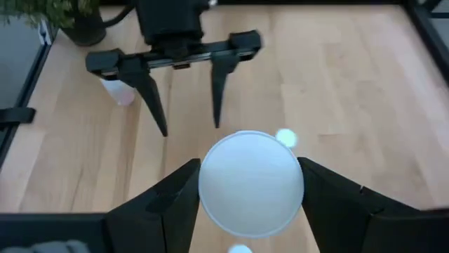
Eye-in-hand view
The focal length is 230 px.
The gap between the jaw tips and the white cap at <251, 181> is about 0.014 m.
